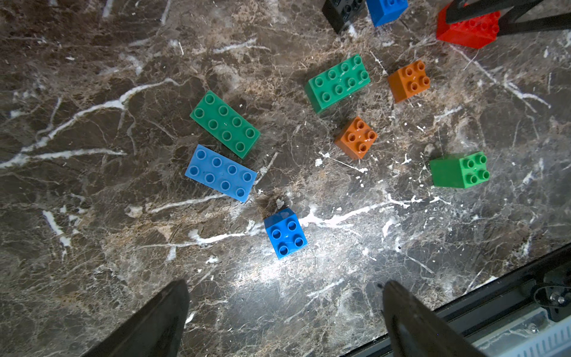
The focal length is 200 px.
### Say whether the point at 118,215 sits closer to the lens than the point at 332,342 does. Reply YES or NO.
YES

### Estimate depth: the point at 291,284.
around 9.1in

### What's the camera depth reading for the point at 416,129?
around 9.8in

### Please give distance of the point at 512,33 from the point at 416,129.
around 5.6in

